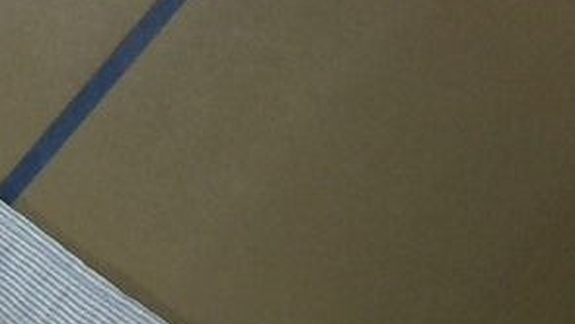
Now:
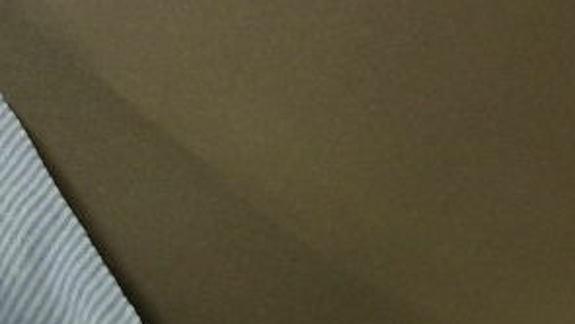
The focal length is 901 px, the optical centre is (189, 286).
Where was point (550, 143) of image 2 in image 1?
out of view
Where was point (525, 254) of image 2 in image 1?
out of view
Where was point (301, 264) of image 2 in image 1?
out of view
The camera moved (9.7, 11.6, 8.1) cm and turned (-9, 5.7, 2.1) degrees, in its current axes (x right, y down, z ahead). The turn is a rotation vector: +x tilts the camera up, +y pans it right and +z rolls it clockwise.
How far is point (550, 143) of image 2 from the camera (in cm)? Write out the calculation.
In image 1: out of view, so can't triangulate
Depth by eye ≈ 19.8 cm
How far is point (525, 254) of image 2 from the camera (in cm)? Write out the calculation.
In image 1: out of view, so can't triangulate
Depth by eye ≈ 19.8 cm
